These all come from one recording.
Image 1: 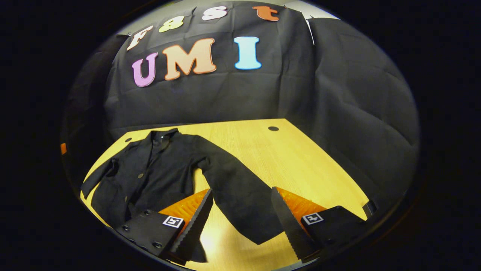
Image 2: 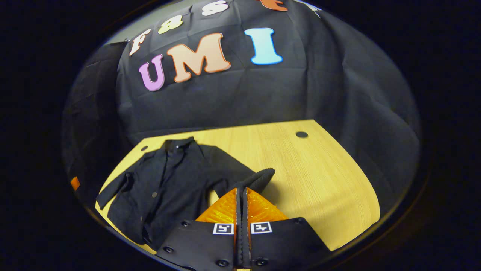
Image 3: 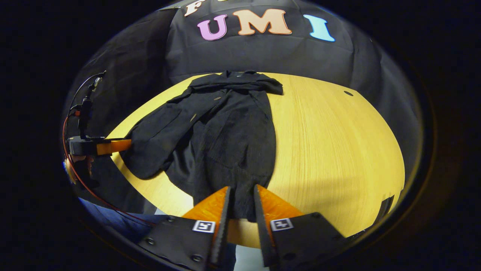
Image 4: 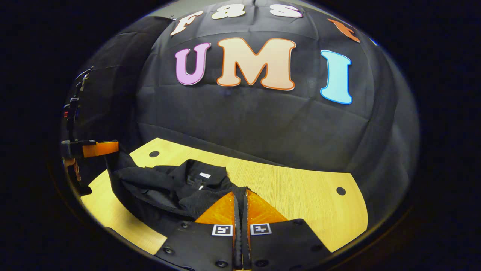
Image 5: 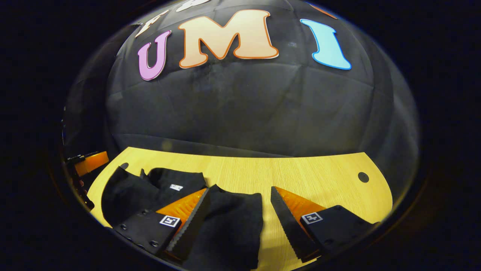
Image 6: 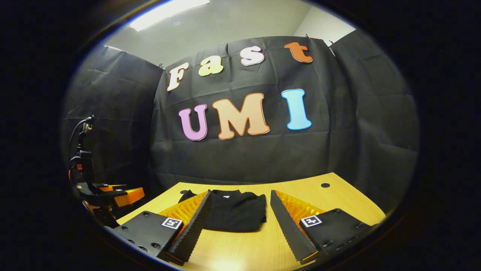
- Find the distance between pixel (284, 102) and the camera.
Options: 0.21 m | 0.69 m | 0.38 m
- 0.69 m
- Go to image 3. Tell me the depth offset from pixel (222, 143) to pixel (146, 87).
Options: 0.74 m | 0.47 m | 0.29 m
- 0.47 m
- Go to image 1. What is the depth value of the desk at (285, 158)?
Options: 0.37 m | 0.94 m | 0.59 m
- 0.37 m
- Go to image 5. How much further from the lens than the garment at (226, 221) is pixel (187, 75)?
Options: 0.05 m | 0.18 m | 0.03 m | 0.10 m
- 0.18 m
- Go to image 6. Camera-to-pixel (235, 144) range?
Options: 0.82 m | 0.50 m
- 0.82 m
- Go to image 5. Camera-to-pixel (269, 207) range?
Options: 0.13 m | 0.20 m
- 0.20 m
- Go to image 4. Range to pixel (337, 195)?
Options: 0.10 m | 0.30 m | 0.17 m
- 0.30 m
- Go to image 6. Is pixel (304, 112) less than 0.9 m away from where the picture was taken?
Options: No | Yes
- Yes
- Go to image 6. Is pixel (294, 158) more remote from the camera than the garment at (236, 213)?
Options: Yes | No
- Yes
